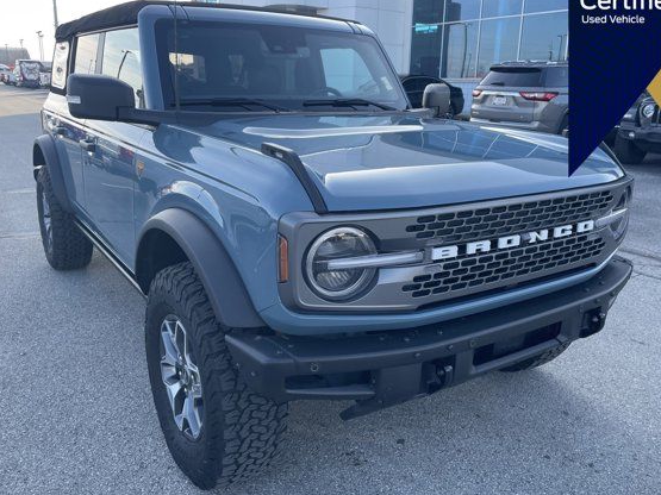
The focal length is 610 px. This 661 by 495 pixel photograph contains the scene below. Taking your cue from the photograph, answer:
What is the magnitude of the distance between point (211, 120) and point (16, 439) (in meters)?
1.69

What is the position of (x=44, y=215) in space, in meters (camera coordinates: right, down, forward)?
(-2.36, -0.26, 5.04)

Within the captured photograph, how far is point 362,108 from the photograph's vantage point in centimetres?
349

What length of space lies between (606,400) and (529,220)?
4.73 ft

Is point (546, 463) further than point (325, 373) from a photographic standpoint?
Yes

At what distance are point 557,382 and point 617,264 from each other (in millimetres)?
815

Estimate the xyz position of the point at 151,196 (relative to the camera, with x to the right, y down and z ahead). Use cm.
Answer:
(-81, -23, 275)

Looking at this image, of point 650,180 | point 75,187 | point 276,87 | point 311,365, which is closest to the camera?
point 311,365

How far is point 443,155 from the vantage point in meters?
2.34

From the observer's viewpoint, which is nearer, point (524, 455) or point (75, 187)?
point (524, 455)

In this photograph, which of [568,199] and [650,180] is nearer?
[568,199]

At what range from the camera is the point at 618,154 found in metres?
10.6

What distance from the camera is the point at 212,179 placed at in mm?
2266

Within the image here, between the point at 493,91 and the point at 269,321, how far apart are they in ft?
31.5

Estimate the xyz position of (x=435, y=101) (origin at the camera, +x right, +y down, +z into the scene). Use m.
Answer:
(0.68, -0.95, 3.92)

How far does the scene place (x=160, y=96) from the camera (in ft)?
9.83

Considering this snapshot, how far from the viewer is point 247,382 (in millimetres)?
2009

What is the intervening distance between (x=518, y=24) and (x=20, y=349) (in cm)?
1805

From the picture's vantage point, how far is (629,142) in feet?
33.7

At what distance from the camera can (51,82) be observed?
202 inches

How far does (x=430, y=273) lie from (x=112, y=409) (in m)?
1.84

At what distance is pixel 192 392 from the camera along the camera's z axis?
2463 millimetres

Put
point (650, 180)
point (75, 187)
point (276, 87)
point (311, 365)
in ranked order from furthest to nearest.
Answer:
point (650, 180) > point (75, 187) > point (276, 87) > point (311, 365)
